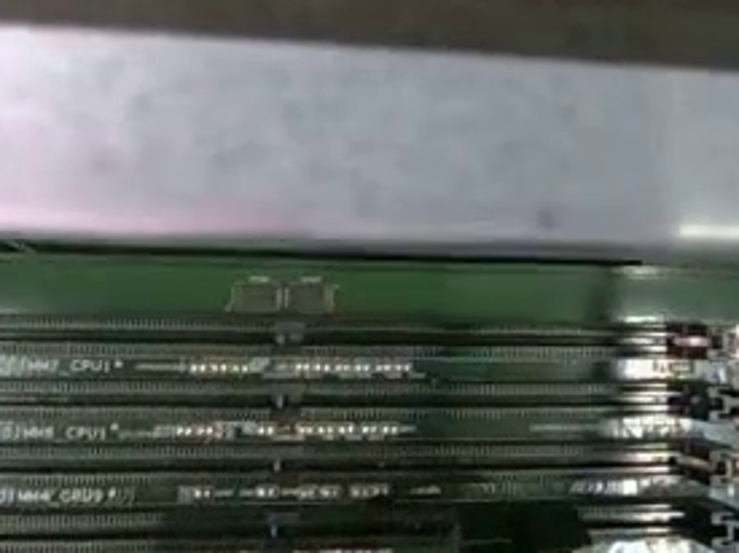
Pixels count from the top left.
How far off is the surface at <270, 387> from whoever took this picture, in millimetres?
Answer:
It's roughly 182 millimetres from the lens.
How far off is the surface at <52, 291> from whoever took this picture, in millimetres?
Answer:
It's roughly 177 millimetres from the lens.
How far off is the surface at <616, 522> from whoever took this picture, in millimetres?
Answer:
It's roughly 184 millimetres from the lens.
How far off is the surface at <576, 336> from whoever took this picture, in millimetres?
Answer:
It's roughly 185 millimetres from the lens.
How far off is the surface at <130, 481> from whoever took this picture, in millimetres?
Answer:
It's roughly 179 millimetres from the lens.
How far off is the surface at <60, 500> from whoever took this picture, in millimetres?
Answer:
It's roughly 178 millimetres from the lens.
